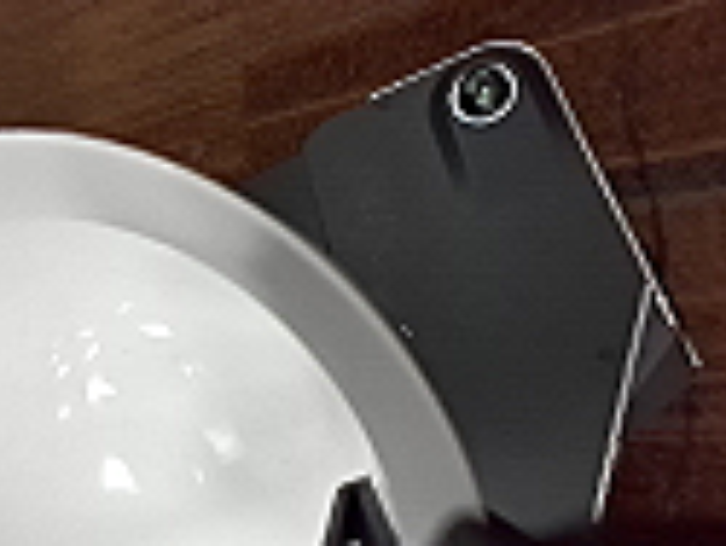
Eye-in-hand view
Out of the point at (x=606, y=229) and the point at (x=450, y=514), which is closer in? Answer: point at (x=450, y=514)
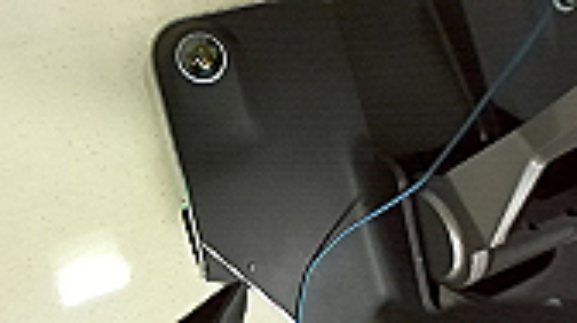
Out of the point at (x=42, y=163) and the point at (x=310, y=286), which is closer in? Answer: point at (x=310, y=286)
